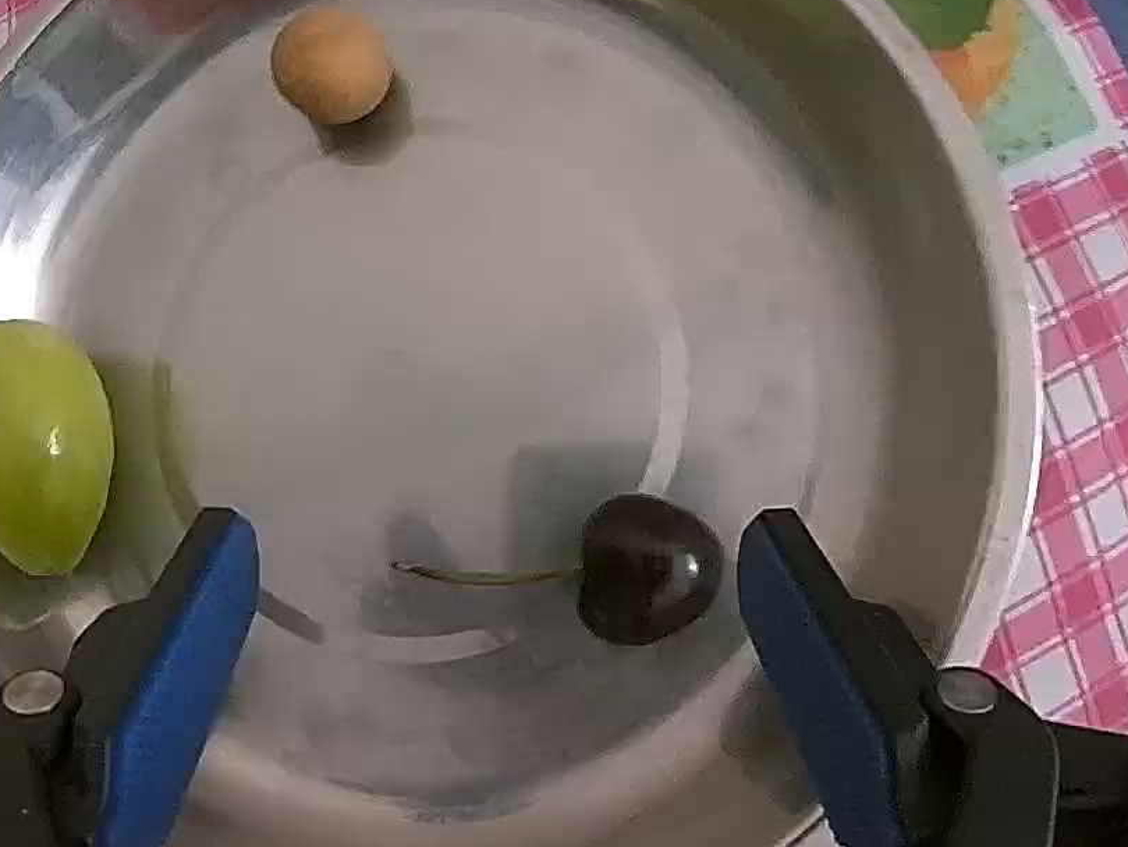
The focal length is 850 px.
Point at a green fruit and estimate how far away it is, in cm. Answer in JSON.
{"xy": [24, 443], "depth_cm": 14.6}
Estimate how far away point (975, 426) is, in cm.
12.6
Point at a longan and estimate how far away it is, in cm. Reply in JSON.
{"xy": [327, 66], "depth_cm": 16.6}
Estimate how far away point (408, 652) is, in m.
0.16
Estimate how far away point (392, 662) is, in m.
0.16
